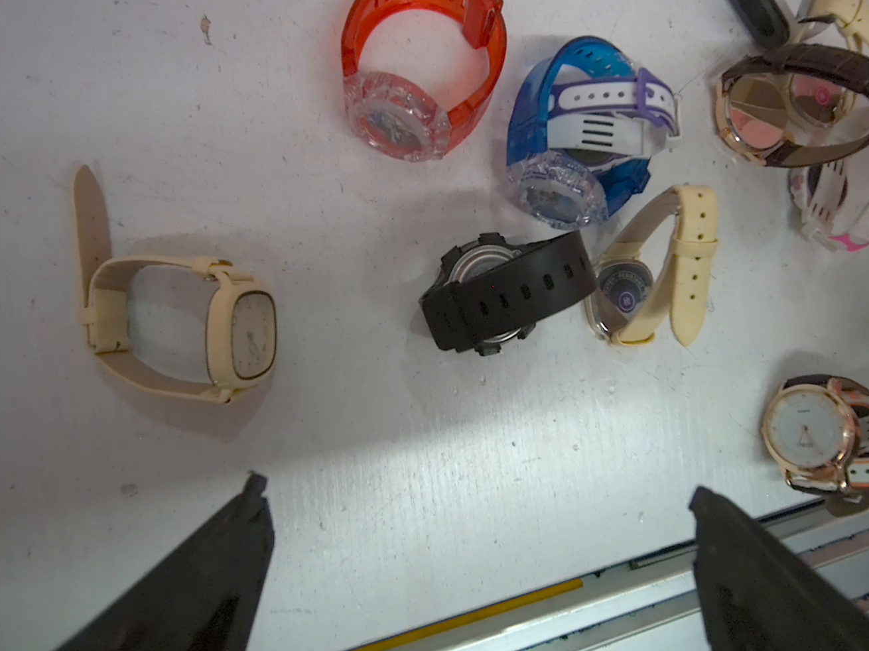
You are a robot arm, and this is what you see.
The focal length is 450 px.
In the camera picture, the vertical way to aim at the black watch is up.
